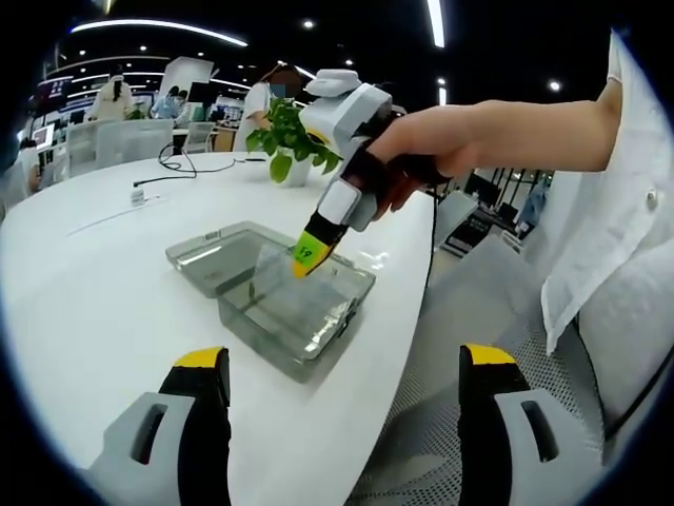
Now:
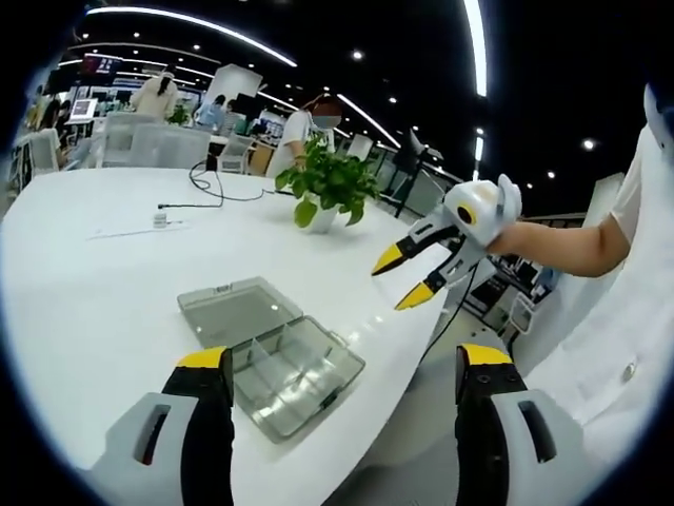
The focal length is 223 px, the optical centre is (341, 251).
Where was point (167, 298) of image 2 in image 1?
[157, 257]
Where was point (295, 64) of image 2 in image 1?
[245, 44]
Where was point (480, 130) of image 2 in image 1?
[442, 80]
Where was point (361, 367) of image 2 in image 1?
[372, 282]
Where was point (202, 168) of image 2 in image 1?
[170, 151]
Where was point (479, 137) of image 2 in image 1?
[442, 88]
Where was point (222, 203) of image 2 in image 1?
[196, 176]
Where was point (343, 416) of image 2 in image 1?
[366, 340]
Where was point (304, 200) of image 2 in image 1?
[278, 155]
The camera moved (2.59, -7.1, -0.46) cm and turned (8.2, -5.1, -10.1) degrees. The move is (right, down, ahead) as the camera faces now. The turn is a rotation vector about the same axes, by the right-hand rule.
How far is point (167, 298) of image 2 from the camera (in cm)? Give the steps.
In image 1: (157, 257)
Lens distortion: too large to triangulate
Depth ≈ 26.5 cm
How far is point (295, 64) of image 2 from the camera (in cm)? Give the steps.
In image 1: (245, 44)
Lens distortion: too large to triangulate
Depth ≈ 353.9 cm
